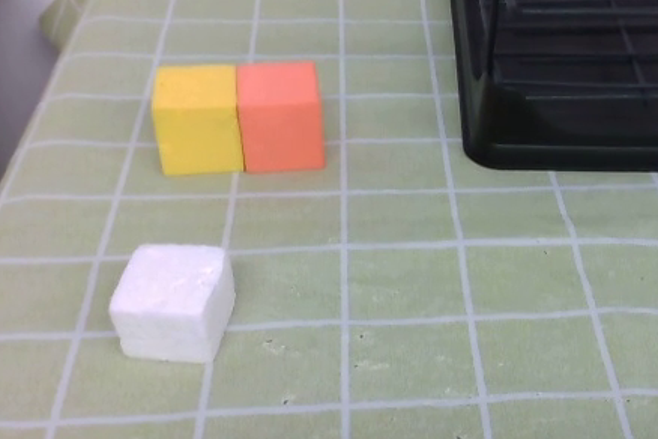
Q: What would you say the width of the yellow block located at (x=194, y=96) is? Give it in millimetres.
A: 36
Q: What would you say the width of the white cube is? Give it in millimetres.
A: 45
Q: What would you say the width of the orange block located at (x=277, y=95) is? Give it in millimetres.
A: 36
